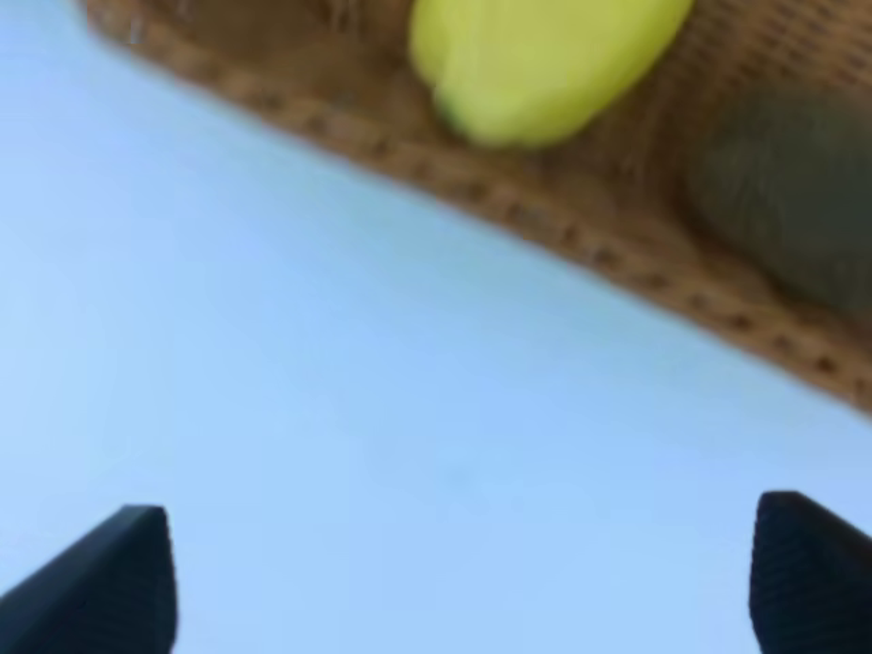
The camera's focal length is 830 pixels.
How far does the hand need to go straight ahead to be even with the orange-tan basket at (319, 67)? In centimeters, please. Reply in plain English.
Only counting the approach direction, the orange-tan basket at (319, 67) is forward of the fingertip plane by 14.6 cm.
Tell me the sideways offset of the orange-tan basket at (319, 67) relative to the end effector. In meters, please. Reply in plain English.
I need to move sideways to line up with the orange-tan basket at (319, 67), and the move is 0.031 m to the left.
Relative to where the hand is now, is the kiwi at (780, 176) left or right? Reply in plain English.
Measured against the claw, the kiwi at (780, 176) lies right.
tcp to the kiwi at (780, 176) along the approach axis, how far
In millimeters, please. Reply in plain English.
Ignoring sideways offset, the kiwi at (780, 176) is ahead of the fingertips along the gripper's axis by 148 mm.
